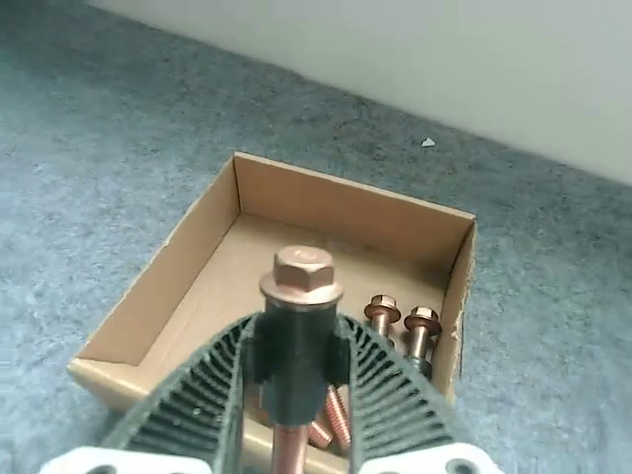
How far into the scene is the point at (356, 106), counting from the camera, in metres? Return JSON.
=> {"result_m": 0.399}
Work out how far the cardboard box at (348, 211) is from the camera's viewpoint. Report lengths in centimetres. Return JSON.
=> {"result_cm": 27.4}
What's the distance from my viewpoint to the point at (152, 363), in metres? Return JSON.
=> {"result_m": 0.237}
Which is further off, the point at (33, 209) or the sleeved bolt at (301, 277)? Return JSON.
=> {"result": "point at (33, 209)"}
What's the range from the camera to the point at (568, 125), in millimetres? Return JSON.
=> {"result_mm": 335}
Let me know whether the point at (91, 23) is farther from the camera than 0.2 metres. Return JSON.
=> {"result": true}
